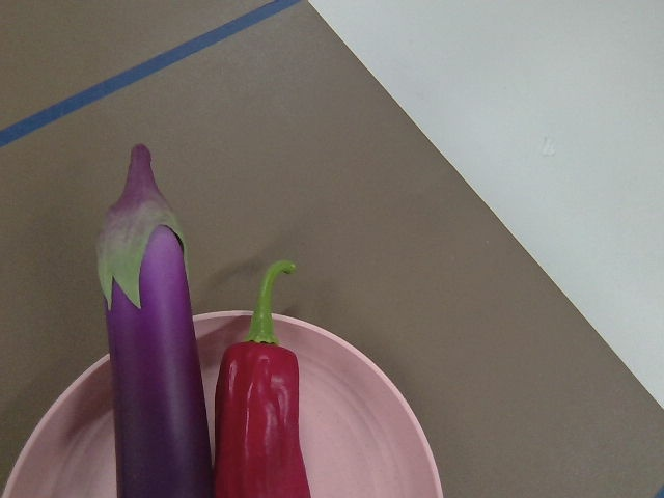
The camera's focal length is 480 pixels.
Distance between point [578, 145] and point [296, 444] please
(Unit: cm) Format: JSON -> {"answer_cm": 38.6}
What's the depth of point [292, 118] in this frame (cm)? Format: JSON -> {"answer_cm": 31.5}
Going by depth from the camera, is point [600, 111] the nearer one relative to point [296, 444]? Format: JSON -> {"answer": false}
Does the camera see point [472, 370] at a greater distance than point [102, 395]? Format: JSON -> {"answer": true}
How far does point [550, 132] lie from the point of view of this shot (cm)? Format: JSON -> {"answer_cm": 44.9}
